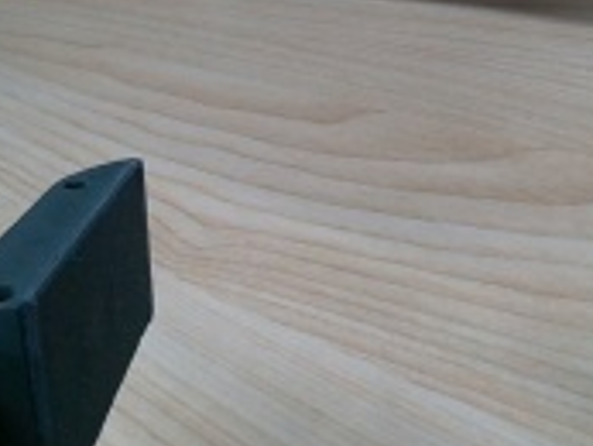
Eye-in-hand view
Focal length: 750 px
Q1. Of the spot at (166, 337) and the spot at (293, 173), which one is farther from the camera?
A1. the spot at (293, 173)

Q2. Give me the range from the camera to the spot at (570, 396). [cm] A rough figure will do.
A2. 19 cm

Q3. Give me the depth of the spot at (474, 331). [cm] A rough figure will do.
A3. 21 cm

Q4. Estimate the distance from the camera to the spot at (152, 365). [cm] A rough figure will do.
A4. 22 cm

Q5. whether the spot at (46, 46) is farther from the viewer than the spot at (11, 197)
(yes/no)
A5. yes

